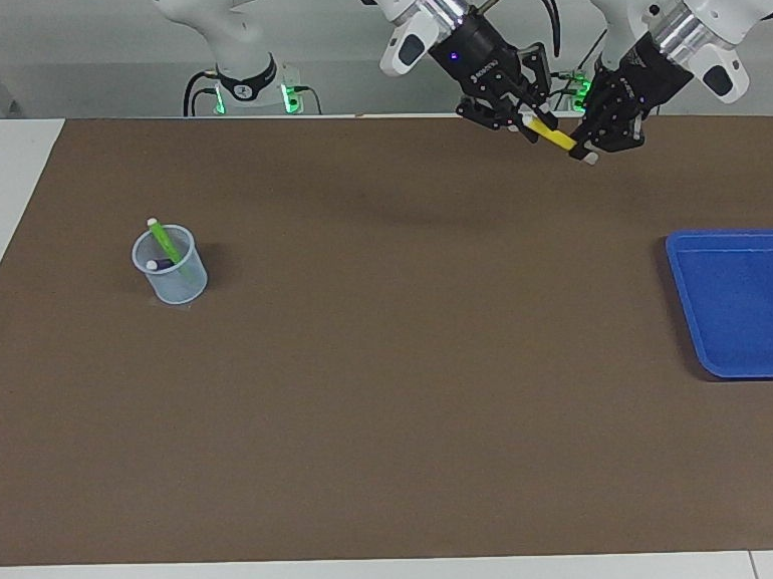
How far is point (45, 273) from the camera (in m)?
1.01
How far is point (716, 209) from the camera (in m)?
1.11
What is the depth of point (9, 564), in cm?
77.1
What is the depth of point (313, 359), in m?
0.94
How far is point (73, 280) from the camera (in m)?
1.01
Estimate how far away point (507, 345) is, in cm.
95.8
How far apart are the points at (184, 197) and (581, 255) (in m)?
0.71
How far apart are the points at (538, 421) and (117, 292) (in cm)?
69.5
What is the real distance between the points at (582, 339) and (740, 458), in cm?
26.7
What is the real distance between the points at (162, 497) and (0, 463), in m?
0.23
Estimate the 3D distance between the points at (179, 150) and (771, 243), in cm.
109.1
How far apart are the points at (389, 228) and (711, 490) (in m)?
0.63
